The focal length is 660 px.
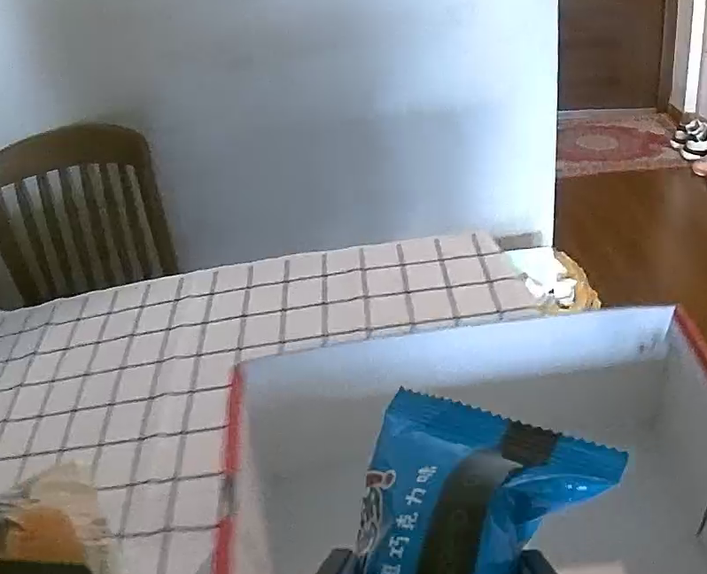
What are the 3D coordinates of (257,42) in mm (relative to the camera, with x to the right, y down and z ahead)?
(-184, -456, 1157)

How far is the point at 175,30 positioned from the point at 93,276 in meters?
0.539

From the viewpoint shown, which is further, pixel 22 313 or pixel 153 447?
pixel 22 313

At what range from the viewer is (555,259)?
1339 millimetres

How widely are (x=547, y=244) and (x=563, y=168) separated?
1142 millimetres

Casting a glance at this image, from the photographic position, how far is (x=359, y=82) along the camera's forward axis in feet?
3.988

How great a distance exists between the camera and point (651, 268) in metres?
1.871

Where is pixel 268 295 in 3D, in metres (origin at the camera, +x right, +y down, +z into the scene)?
(-0.081, 0.007, 0.634)

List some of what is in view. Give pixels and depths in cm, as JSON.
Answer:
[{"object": "wooden chair", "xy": [76, 206], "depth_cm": 126.3}, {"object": "blue snack packet", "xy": [462, 561], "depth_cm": 10.9}]

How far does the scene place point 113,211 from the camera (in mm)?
1240

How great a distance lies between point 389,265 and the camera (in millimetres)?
646

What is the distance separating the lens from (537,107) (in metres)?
1.258

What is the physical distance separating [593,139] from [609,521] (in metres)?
2.552

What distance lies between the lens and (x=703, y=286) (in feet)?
5.799

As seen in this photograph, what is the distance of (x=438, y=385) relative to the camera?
0.404 meters

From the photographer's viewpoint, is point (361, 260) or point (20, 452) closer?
point (20, 452)

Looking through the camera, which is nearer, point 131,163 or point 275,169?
point 131,163

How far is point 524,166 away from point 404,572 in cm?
130.1
